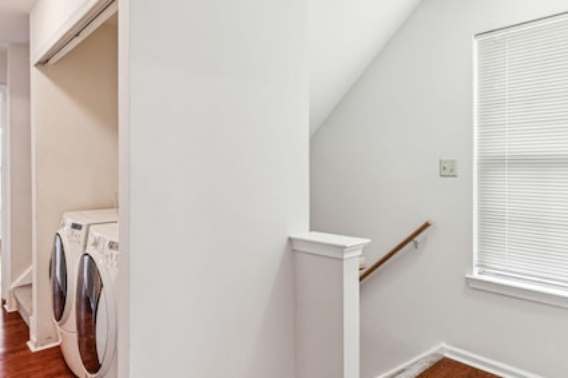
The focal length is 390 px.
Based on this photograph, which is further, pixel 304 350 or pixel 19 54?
pixel 19 54

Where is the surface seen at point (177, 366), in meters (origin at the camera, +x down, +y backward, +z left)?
(0.70, -1.56, 0.43)

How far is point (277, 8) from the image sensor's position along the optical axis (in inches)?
74.4

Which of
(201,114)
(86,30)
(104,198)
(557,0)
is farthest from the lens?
(104,198)

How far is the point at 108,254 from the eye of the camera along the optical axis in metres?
1.74

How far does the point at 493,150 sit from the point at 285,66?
1.43 meters

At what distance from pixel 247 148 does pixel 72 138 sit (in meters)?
1.60

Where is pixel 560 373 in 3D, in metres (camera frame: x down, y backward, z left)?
(0.95, -2.34, -1.42)

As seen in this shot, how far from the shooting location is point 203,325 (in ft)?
5.41

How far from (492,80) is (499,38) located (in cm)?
25

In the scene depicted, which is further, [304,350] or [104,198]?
[104,198]

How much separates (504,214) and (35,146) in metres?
2.99

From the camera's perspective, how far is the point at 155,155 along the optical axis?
4.77 ft

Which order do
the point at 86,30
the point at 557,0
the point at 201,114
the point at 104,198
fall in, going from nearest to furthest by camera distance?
the point at 201,114 → the point at 86,30 → the point at 557,0 → the point at 104,198

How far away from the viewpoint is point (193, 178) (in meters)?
1.58

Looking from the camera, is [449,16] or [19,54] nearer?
[449,16]

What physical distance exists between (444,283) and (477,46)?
1510 millimetres

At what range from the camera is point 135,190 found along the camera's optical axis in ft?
4.59

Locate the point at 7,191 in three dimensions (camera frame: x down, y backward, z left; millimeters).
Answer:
(28, -3181, 2424)

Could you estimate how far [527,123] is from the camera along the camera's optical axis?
242cm

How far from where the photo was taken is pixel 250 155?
5.93 feet

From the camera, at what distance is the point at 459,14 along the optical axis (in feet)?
8.40

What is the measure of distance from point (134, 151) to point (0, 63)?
302cm
